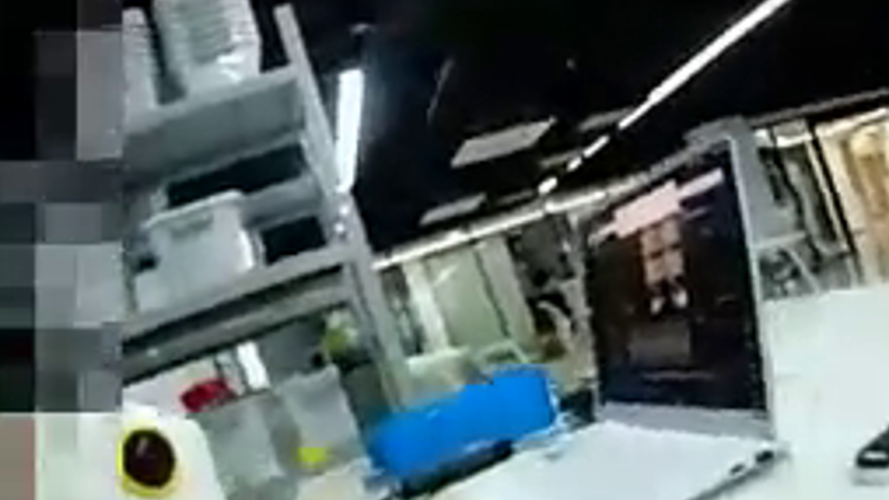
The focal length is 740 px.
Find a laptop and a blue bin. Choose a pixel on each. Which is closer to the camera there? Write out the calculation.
Laptop: pixel (684, 403), depth ≈ 66.0 cm
Blue bin: pixel (512, 403), depth ≈ 106.8 cm
Compare the depths: 66.0 < 106.8
Closer to the camera: laptop
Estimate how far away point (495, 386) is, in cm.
108.4
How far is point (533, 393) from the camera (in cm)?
107.3
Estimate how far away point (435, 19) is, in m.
3.744
